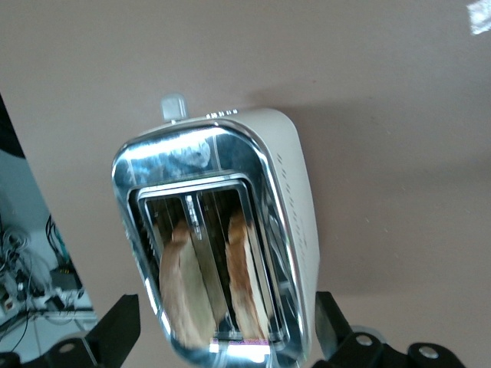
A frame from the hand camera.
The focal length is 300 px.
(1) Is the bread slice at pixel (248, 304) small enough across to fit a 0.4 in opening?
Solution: no
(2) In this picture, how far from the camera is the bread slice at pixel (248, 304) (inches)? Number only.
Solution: 9.7
